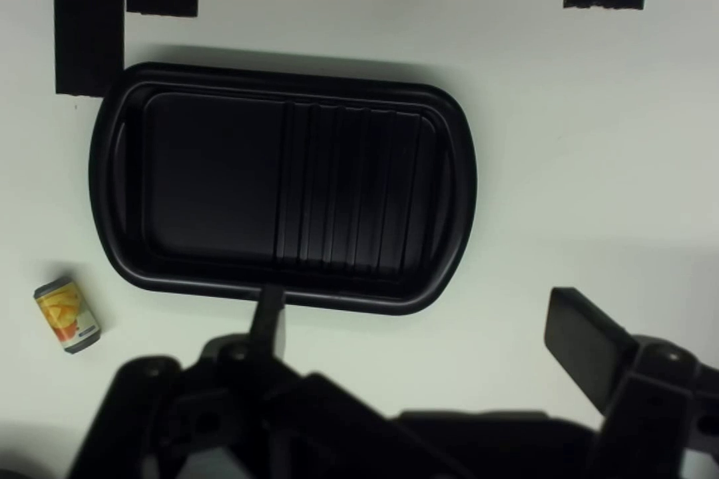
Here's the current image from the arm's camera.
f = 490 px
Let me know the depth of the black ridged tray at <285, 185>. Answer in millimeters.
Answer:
338 mm
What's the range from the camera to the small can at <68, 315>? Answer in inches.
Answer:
13.9 in
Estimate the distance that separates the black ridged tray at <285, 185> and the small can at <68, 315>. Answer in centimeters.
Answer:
18.3 cm
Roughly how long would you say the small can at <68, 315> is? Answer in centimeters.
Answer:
5.5 cm
